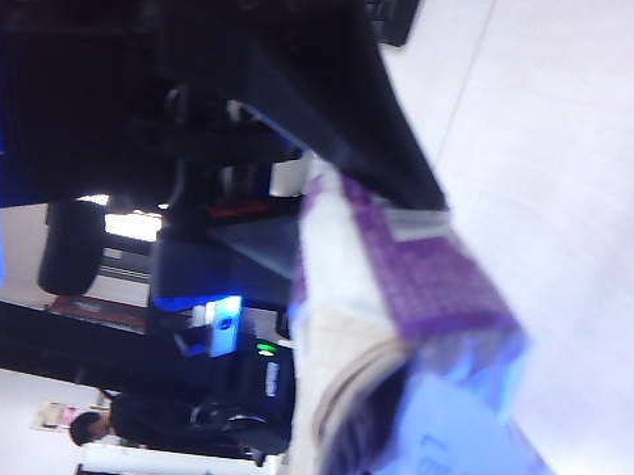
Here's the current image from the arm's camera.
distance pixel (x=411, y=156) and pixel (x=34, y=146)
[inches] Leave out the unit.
4.2

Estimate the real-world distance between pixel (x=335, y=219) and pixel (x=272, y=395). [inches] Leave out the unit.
15.5

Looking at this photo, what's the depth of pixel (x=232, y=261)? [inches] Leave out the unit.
7.1

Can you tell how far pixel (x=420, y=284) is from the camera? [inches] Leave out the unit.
4.0

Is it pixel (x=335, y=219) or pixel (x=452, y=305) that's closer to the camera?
pixel (x=452, y=305)

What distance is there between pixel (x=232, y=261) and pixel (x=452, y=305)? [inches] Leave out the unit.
3.8

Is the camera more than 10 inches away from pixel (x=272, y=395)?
yes

